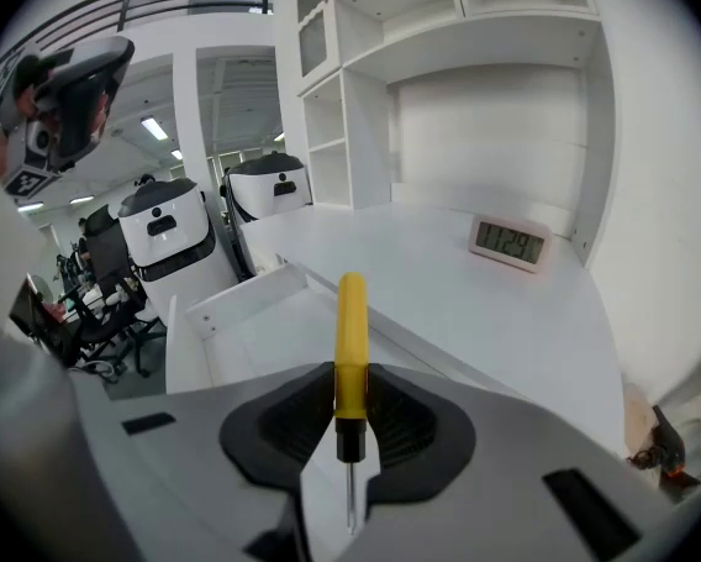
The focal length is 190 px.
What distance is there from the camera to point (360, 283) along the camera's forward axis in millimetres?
133

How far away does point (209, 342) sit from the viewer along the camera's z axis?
33.5 cm

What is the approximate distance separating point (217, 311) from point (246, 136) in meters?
6.331

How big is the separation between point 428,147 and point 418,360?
2.455ft

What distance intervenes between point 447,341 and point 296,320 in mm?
296

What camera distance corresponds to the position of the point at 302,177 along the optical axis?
3.955 ft

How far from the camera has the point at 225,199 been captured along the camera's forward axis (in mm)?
1262

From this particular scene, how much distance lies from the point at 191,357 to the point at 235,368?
7.7 centimetres

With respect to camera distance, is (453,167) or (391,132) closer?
(453,167)

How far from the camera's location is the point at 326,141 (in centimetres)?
73.3

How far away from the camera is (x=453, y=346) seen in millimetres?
153

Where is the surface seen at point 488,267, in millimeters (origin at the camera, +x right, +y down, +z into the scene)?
(222, -21, 257)

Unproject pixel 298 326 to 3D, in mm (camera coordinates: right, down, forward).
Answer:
(-104, 91, 357)

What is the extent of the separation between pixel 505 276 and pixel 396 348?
20.6 cm

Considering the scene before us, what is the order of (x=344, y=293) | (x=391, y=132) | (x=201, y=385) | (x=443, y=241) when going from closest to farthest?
(x=344, y=293) → (x=201, y=385) → (x=443, y=241) → (x=391, y=132)

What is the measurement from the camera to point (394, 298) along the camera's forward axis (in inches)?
8.70

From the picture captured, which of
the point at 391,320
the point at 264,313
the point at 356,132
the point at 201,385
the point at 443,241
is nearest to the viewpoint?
the point at 391,320

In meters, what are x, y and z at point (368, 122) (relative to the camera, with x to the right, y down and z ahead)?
(0.063, -0.569, 0.541)

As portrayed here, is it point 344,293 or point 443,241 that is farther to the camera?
point 443,241

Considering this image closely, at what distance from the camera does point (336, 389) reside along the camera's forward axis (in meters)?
0.106

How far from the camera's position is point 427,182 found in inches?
26.29

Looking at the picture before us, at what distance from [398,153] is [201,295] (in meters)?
1.335

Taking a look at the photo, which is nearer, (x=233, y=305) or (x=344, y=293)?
(x=344, y=293)
